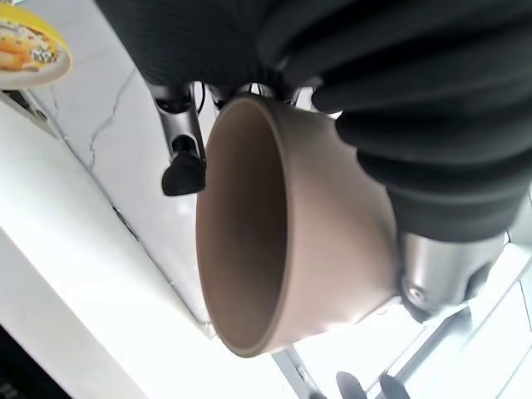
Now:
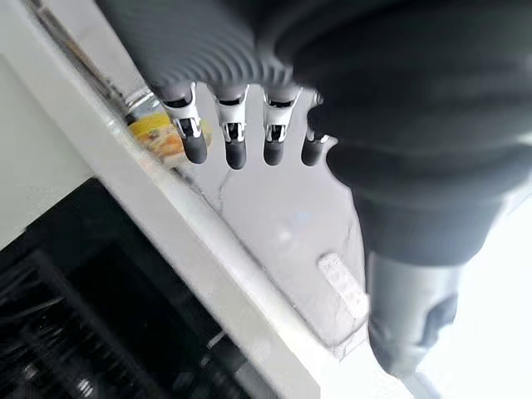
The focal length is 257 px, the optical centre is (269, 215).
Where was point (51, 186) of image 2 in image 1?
out of view
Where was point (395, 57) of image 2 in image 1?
on the gripper
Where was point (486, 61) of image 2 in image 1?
on the gripper
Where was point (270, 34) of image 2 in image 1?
on the gripper
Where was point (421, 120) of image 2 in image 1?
on the gripper
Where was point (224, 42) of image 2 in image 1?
moved
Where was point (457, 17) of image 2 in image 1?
on the gripper
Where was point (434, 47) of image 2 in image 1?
on the gripper
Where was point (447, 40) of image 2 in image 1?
on the gripper
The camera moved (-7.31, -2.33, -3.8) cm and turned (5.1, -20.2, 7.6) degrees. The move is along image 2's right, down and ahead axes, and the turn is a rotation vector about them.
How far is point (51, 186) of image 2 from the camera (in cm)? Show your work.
Same point in image 1: out of view, so can't triangulate
Estimated depth ≈ 29.4 cm
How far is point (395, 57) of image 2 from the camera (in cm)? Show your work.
Same point in image 1: it moves with the camera, so can't triangulate
Estimated depth ≈ 4.4 cm
